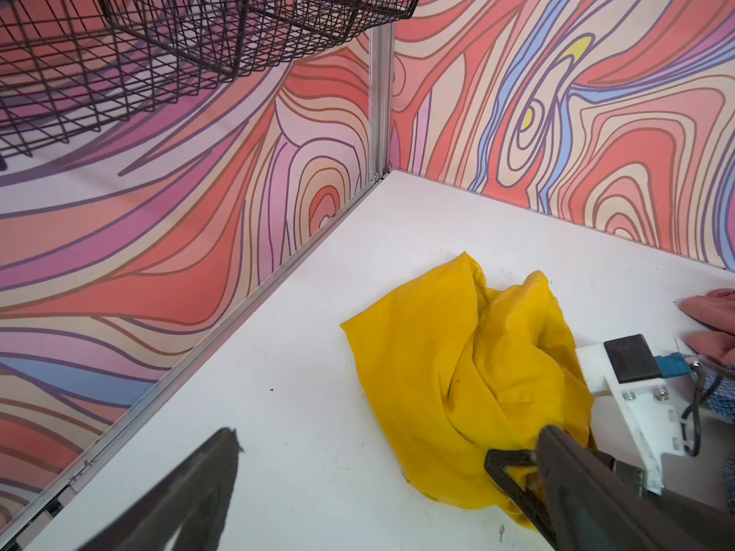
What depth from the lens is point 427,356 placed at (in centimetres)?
29.2

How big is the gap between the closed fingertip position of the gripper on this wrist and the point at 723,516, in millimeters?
217

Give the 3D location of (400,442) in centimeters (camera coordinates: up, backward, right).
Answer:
(-14.1, -27.9, 3.1)

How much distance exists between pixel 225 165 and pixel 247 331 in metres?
0.185

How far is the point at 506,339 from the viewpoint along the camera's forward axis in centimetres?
26.8

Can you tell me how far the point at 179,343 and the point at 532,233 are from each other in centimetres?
54.2

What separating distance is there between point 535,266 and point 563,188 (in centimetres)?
18.5

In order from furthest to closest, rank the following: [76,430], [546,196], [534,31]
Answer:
1. [546,196]
2. [534,31]
3. [76,430]

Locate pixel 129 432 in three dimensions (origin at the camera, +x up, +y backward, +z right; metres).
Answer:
(-0.156, -0.345, -0.250)

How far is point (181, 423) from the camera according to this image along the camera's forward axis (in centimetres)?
31.0

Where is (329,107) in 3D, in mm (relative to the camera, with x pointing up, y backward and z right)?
(250, -493, -58)

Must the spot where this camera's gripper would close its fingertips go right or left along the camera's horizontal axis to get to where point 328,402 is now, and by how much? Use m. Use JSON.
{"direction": "left", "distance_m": 0.044}

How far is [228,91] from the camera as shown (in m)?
0.343

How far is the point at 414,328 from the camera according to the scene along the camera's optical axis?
329 millimetres

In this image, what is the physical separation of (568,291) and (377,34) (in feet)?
1.626

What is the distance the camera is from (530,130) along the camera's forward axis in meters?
0.512

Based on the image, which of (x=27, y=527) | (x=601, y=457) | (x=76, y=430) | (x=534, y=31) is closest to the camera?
(x=601, y=457)

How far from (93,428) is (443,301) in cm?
38.7

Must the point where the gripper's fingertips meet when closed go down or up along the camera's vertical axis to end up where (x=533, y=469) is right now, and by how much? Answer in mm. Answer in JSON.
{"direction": "down", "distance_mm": 89}

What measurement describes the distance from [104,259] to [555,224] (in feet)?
2.021

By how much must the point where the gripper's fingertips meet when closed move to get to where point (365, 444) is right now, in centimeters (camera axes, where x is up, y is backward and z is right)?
(-9.9, -19.9, -0.6)

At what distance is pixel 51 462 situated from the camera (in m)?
0.316

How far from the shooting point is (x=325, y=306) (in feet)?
1.320

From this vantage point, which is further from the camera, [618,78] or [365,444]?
[618,78]

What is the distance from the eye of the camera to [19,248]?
0.249m

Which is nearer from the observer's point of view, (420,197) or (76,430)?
(76,430)

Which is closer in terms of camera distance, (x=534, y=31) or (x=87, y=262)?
(x=87, y=262)
